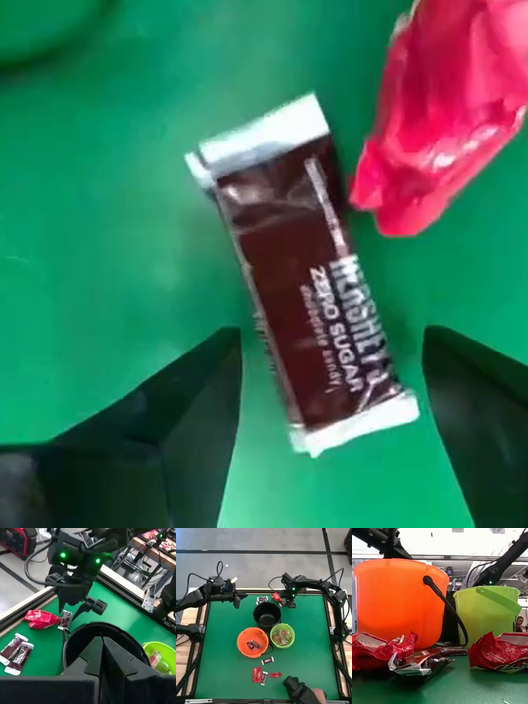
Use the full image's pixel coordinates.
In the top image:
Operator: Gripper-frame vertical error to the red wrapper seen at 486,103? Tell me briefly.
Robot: It's 5.3 centimetres up.
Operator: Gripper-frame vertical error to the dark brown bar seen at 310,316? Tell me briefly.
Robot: It's 0.8 centimetres up.
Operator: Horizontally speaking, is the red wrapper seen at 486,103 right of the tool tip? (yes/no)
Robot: Yes
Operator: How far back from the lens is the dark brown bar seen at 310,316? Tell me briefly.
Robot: 10.5 centimetres or so.
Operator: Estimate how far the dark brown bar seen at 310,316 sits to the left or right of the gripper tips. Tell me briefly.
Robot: Approximately 0.7 centimetres left.
